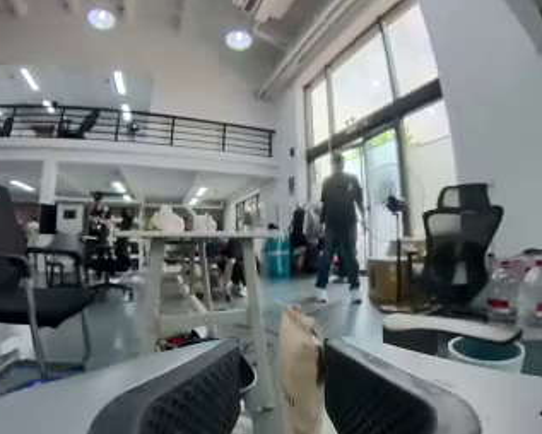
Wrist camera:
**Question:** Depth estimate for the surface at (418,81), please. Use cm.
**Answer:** 302.4 centimetres

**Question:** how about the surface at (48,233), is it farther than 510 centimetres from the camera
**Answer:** No

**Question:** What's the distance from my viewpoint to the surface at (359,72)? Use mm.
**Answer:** 4048 millimetres

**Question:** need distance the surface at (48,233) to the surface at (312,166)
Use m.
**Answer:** 4.725 metres

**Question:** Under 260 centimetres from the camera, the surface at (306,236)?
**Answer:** No

